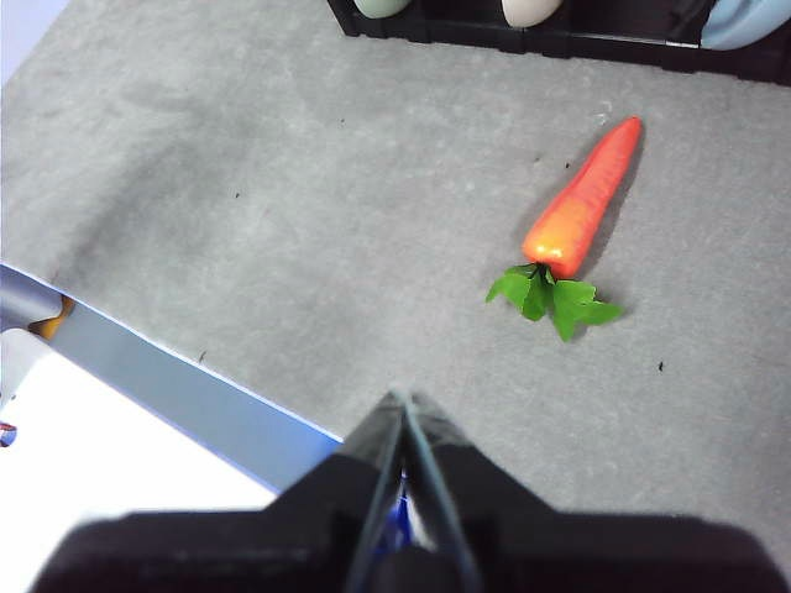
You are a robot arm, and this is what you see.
Need the left-right offset of the carrot at (x=559, y=240) wrt the fingertips. Answer: 4.0 inches to the right
Suppose you drive the end effector forward by 20 inches. Would you still come up short of the carrot at (x=559, y=240)? Answer: nope
